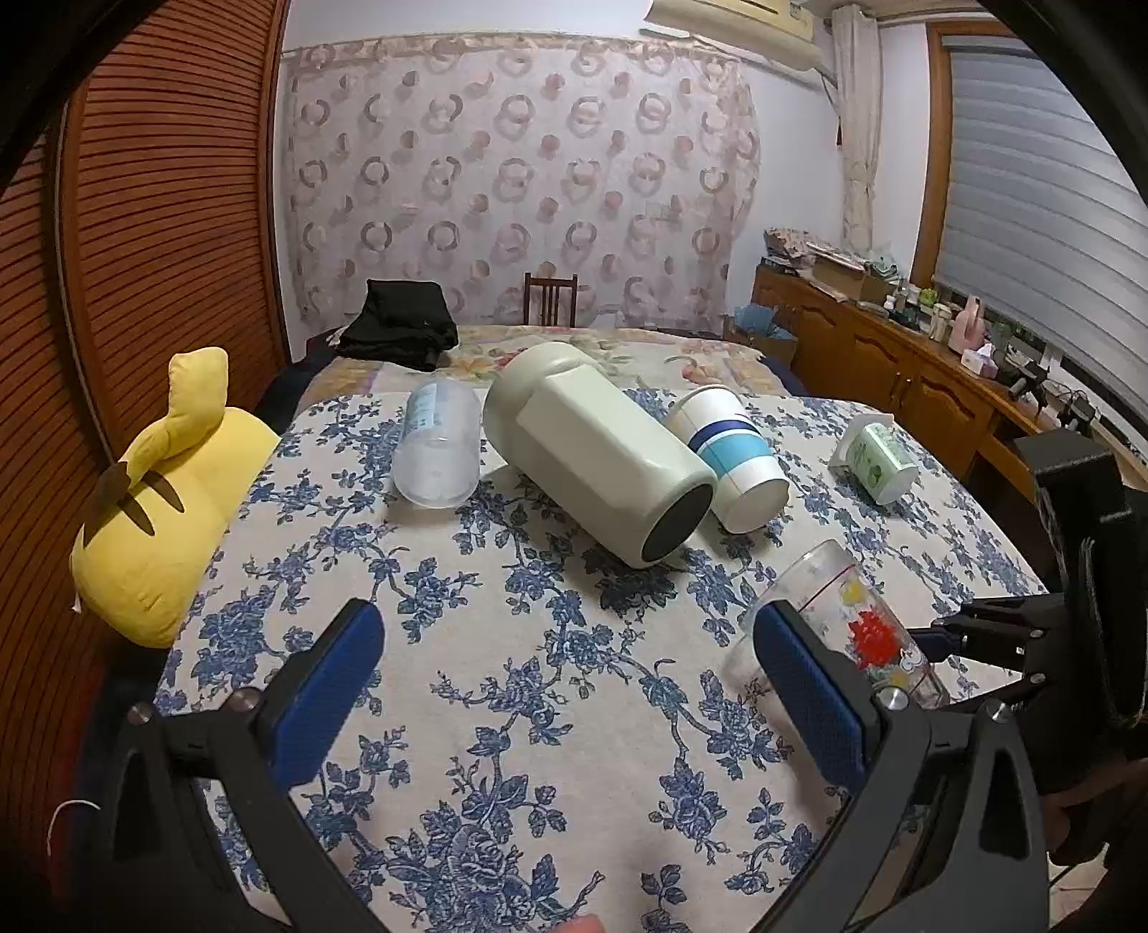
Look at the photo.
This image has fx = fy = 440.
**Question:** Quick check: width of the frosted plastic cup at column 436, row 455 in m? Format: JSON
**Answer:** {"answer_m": 0.050}

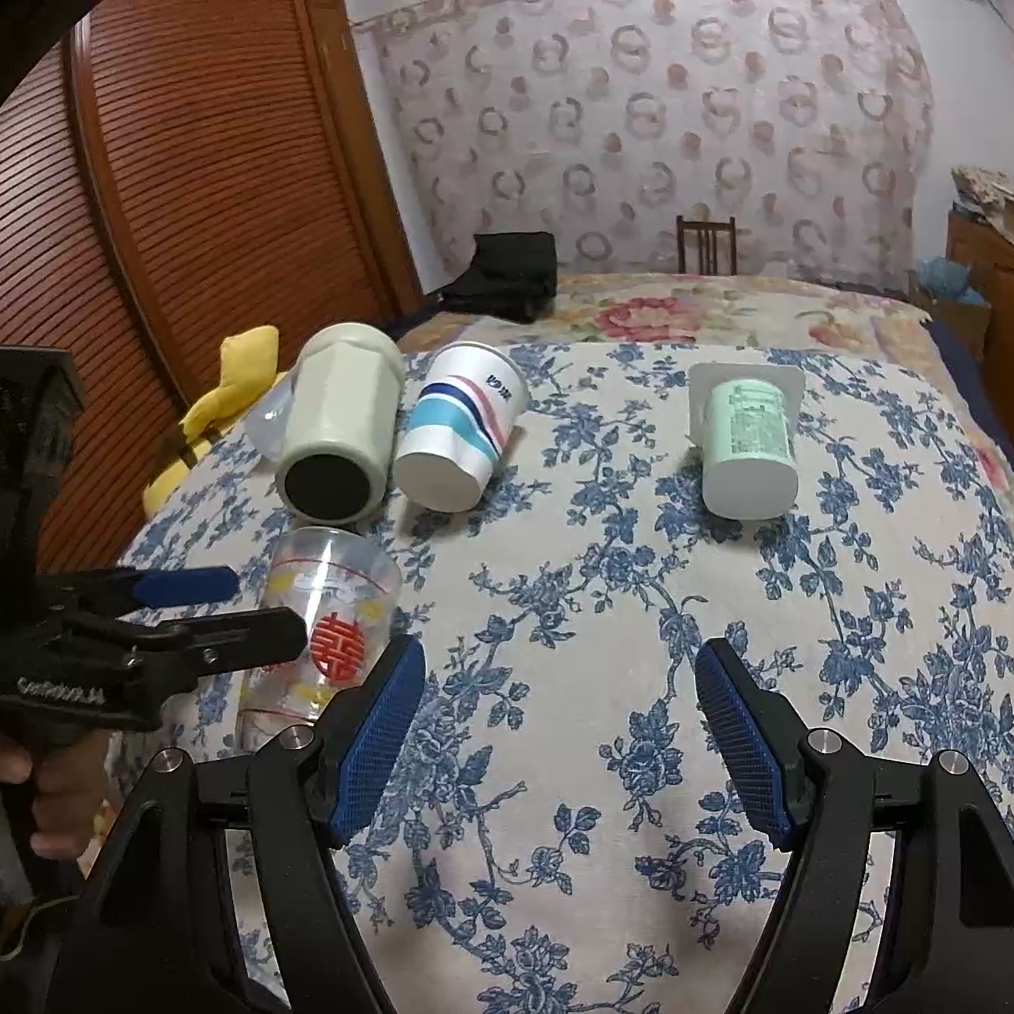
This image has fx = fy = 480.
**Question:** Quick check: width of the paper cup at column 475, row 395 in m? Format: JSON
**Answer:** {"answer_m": 0.057}

